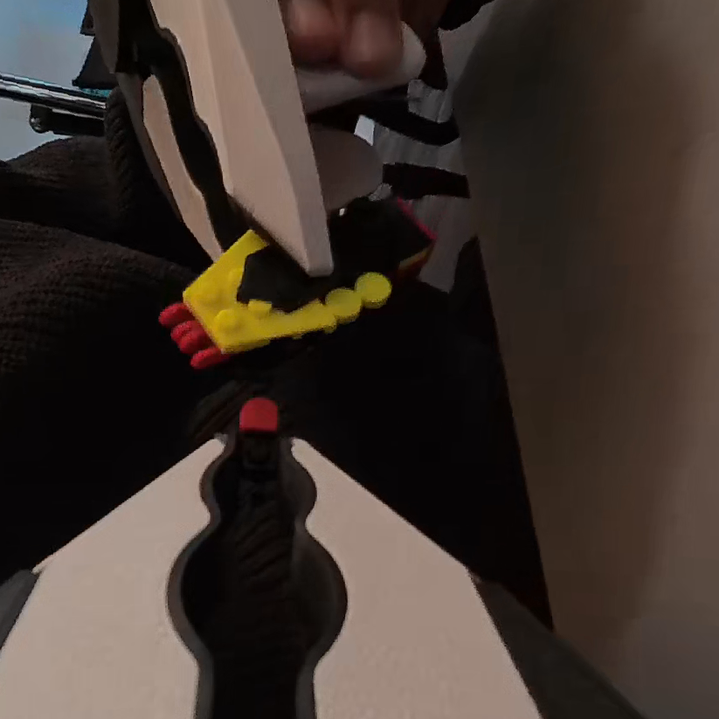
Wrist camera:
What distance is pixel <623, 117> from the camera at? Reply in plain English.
Close to 19.1 cm.
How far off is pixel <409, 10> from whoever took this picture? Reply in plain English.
Its depth is about 23.0 cm.
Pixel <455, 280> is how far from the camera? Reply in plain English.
Looks like 31.0 cm.
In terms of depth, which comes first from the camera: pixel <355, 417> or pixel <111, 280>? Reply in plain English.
I'd say pixel <355, 417>.
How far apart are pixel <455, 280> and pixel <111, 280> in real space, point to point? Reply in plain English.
13.9 cm or so.
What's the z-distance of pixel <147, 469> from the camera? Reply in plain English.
25.3 cm or so.
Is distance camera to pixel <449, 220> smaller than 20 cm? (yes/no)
no
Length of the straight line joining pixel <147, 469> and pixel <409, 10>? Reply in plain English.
~16.6 cm
